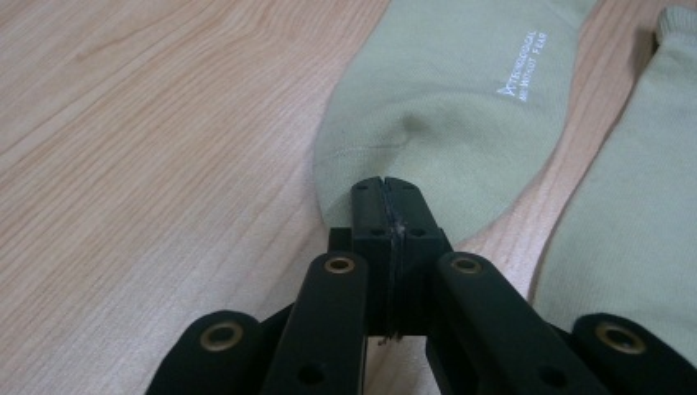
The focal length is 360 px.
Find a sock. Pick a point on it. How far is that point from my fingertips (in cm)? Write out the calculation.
Where the fingertips would meet: at (381, 218), depth ≈ 11.2 cm
Sock: at (446, 111), depth ≈ 10.9 cm
Ahead = object depth - fingertip depth = 10.9 - 11.2 = -0.3 cm
Right of the fingertips ≈ 2.0 cm
Down from the fingertips ≈ -3.3 cm
Straight-line distance = sqrt(ahead^2 + right^2 + down^2) = sqrt((-0.3)^2 + 2.0^2 + (-3.3)^2) = 3.9 cm
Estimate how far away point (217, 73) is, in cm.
13.6
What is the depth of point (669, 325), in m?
0.099
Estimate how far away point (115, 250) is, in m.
0.110
